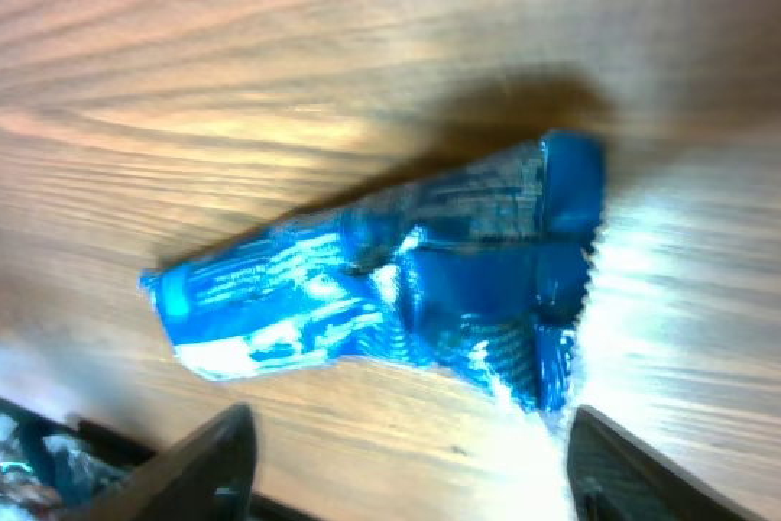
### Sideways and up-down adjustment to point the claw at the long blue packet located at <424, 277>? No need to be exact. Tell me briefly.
I'd say 0 cm right and 3 cm up.

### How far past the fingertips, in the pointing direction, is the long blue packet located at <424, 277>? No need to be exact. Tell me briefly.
1 cm.

